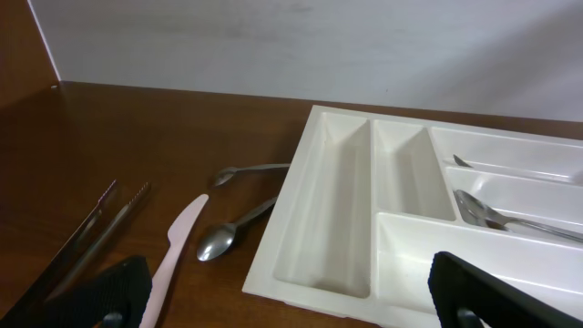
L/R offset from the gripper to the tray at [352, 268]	2 inches right.
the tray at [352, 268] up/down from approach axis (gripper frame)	6 inches down.
